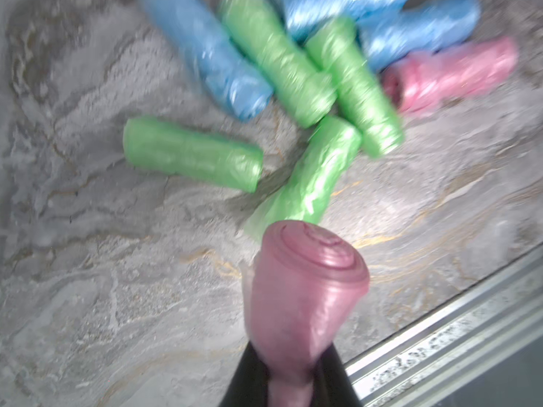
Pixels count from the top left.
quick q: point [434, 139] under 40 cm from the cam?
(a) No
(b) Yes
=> (b)
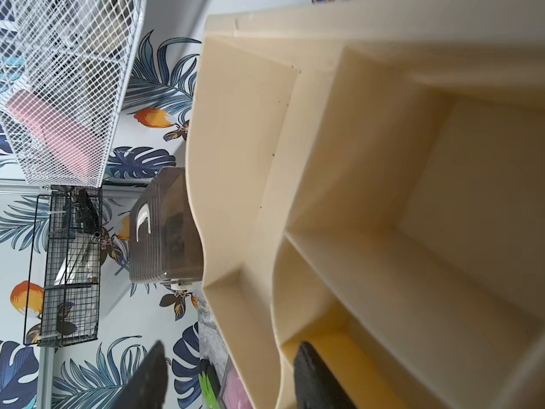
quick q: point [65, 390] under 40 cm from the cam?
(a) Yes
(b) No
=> (b)
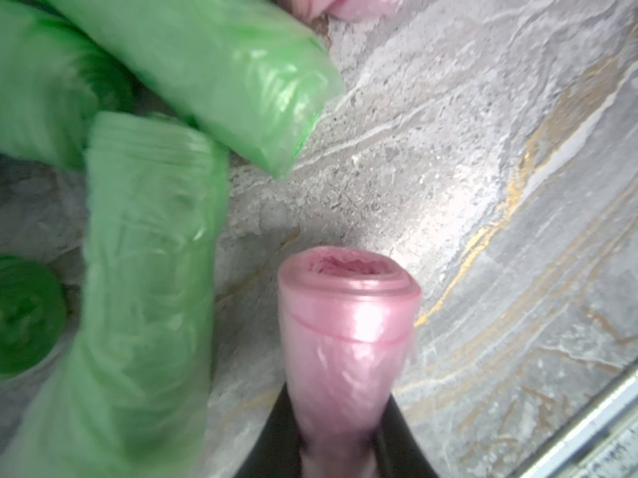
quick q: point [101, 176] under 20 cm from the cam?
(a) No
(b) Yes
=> (b)
